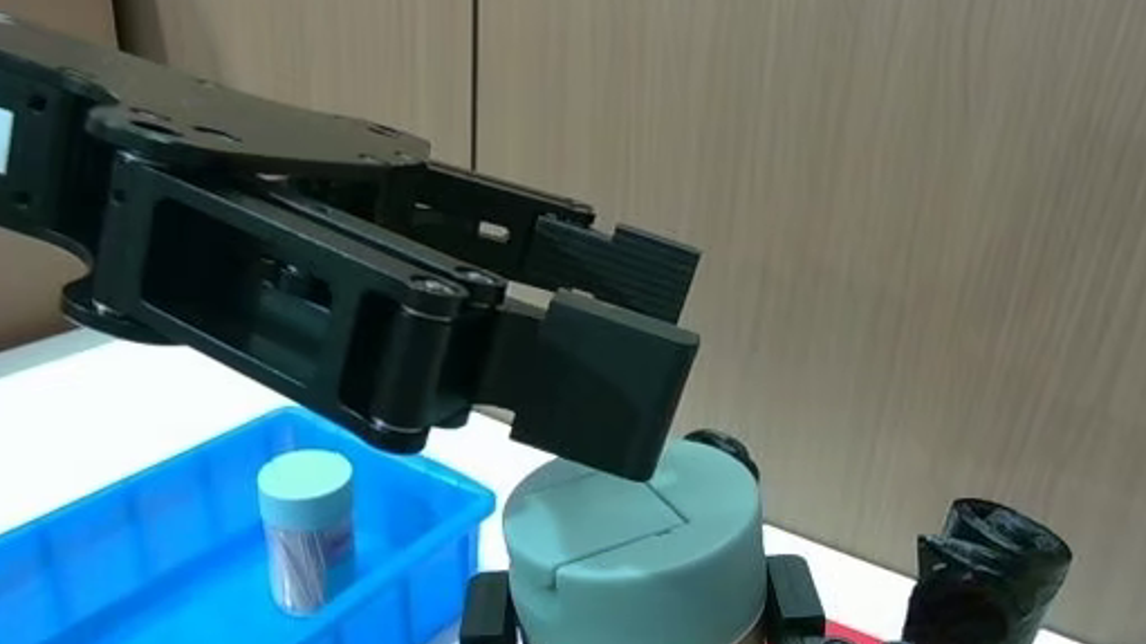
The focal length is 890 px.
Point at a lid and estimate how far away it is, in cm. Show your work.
Location: (635, 577)
Edges: (509, 575), (761, 545)
Span in pixels = √((761 - 509)² + (575 - 545)²) = 254 px
Actual span ≈ 3.6 cm
Depth = focal length × actual span / span in pixels = 890 × 3.6 / 254 = 12.6 cm
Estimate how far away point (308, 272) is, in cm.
11.2
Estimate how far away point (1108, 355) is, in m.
0.475
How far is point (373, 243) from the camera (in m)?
0.117
